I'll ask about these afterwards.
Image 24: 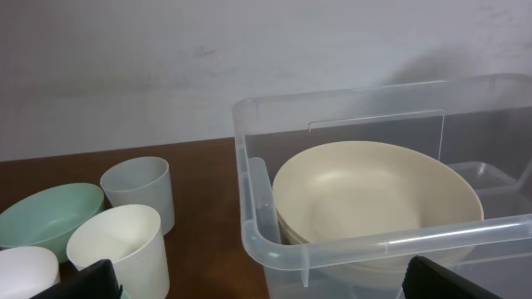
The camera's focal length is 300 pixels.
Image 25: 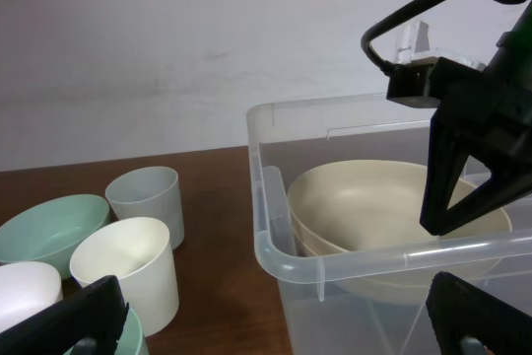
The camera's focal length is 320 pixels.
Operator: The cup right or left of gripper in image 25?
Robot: left
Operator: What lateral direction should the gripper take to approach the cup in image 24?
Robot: left
